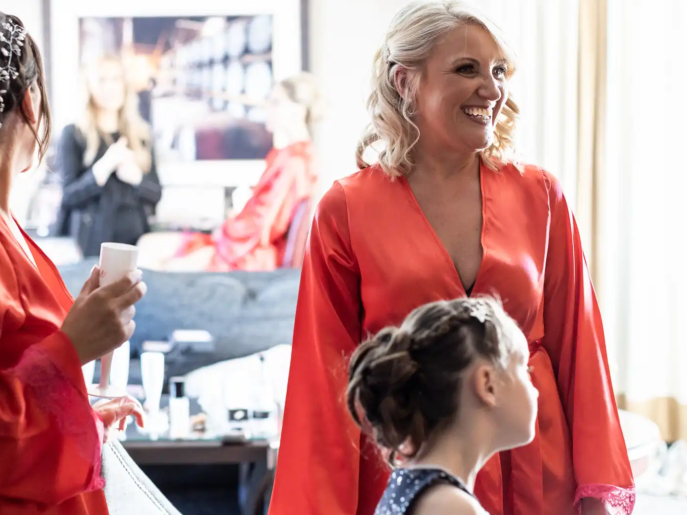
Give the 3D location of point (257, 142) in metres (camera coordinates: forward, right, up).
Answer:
(4.97, -0.44, 0.58)

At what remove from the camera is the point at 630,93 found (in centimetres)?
482

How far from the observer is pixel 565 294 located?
1.50 m

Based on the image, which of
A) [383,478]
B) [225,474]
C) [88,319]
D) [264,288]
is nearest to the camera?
[88,319]

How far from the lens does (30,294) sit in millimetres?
1151

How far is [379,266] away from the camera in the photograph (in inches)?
55.5

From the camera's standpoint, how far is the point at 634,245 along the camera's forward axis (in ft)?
15.8

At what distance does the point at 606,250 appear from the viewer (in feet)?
15.8

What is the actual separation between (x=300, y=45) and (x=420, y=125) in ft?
11.9

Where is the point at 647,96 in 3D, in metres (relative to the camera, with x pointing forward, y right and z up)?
(4.75, 1.44, 0.77)

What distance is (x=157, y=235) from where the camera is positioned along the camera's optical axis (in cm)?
488

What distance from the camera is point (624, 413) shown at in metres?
3.42

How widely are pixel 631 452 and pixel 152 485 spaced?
148cm

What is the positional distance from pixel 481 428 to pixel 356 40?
4112mm

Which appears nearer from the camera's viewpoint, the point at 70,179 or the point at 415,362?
the point at 415,362

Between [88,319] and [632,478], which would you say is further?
[632,478]

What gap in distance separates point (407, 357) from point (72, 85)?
416 centimetres

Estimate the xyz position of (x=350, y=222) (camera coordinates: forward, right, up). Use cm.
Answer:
(145, 1, 5)

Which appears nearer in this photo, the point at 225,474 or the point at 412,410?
the point at 412,410

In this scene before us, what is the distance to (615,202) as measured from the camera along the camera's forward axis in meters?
4.84

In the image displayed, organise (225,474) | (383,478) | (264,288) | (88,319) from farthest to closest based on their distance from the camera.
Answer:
(264,288) > (225,474) > (383,478) > (88,319)

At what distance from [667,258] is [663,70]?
2.93ft

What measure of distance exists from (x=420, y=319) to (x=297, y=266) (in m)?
3.64
